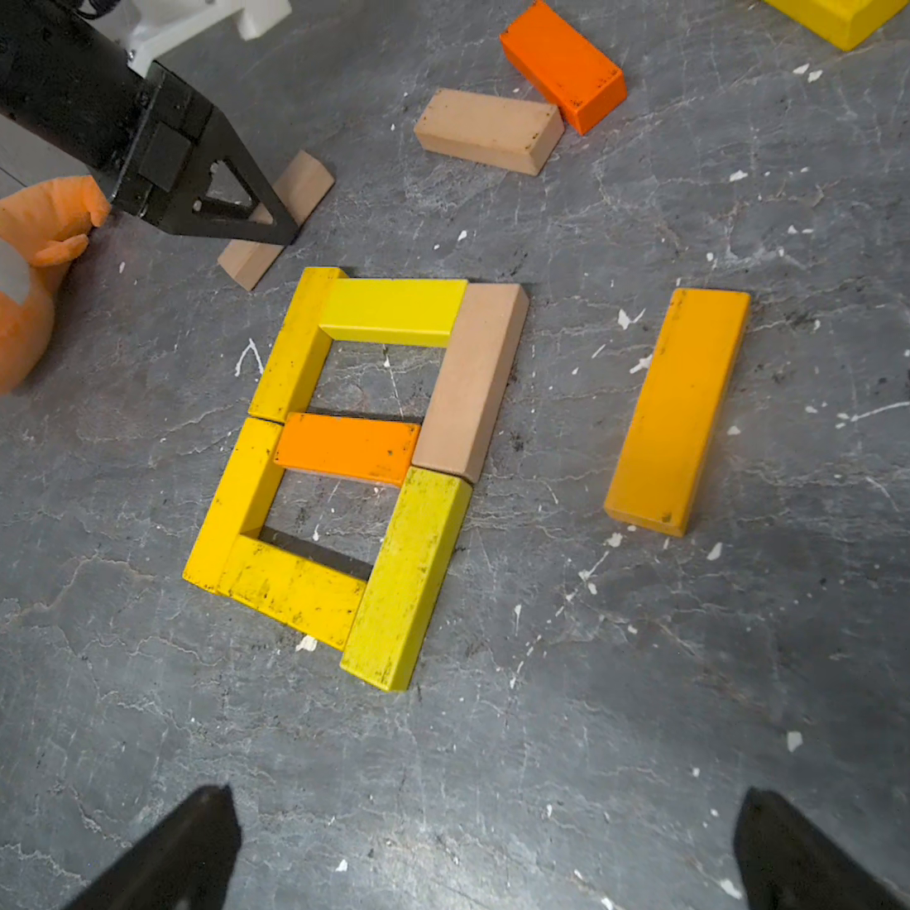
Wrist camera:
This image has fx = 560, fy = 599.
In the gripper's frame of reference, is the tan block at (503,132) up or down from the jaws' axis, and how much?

up 4.6 inches

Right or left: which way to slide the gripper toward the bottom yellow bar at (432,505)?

left

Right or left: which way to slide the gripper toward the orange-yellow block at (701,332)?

right

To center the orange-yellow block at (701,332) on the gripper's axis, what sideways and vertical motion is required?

right 3.1 inches, up 1.7 inches

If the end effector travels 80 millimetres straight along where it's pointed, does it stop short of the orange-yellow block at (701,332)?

yes

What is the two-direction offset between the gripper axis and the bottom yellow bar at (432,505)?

left 1.2 inches, down 1.0 inches

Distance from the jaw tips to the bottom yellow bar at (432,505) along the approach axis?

6.2 inches

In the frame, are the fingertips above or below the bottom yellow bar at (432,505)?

below

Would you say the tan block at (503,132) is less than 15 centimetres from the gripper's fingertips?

no

